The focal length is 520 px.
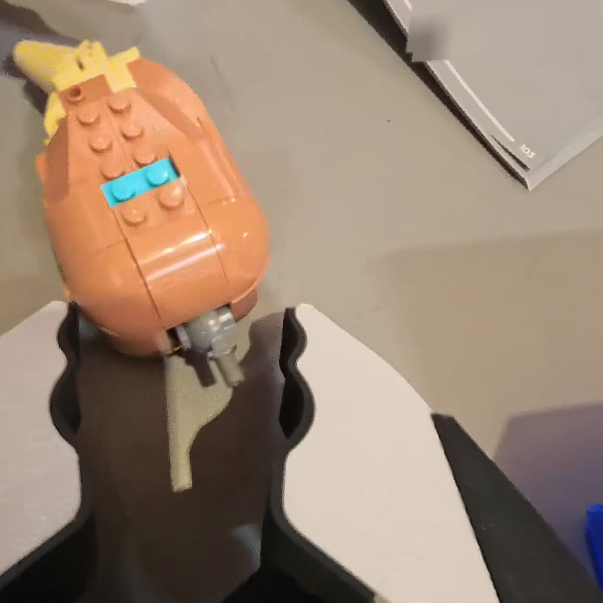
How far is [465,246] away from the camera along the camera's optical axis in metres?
0.180

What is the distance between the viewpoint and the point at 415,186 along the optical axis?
182 mm

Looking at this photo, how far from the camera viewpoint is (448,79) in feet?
0.623

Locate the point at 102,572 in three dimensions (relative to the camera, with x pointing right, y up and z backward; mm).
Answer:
(-52, -71, -123)

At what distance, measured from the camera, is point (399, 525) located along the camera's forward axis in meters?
0.075

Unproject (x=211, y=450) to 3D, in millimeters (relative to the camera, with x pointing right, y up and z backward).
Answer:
(-26, -42, -140)

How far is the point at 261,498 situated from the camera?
14.0cm

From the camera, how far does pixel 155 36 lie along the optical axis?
0.175 m

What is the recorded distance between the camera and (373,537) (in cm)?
7.3

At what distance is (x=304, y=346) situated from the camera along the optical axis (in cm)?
11.3

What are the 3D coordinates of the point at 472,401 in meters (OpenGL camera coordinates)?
(0.046, -0.030, -0.164)

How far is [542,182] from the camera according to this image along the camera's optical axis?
0.635 ft
